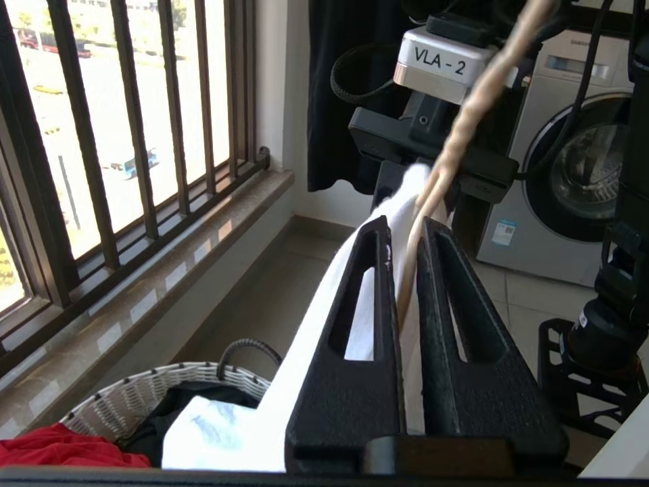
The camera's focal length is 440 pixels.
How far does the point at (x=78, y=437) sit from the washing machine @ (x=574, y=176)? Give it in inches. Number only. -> 61.3
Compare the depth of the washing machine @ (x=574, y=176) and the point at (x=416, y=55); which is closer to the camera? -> point at (x=416, y=55)
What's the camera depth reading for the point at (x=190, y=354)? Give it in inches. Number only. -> 45.5
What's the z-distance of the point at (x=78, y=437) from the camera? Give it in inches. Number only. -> 23.4
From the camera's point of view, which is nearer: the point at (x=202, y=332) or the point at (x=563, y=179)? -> point at (x=202, y=332)
